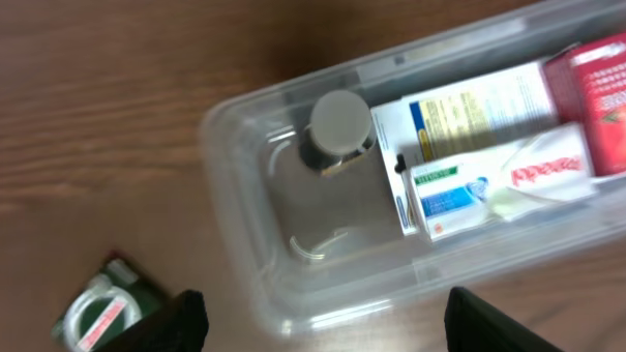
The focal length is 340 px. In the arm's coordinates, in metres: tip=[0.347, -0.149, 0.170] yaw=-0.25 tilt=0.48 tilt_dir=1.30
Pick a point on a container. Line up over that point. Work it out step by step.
Container: at (331, 267)
Going straight down, the gripper lands at: (313, 232)
Gap right in the picture: about 0.015 m
Gap up in the picture: about -0.029 m
Picture right, in the arm's axes = (cos(yaw), sin(yaw)) = (cos(-0.25), sin(-0.25)) = (0.969, -0.247)
Picture up, in the arm's axes = (-sin(yaw), cos(yaw)) = (0.247, 0.969)
Move = gap right * picture right + gap up * picture up = 0.015 * (0.969, -0.247) + (-0.029) * (0.247, 0.969) = (0.007, -0.032) m
New position = tip + move = (0.347, -0.149) + (0.007, -0.032) = (0.354, -0.181) m
Length of the move = sqrt(0.007^2 + (-0.032)^2) = 0.033 m
Lined up before moving (within 0.02 m)? 0.033 >= 0.02, so no
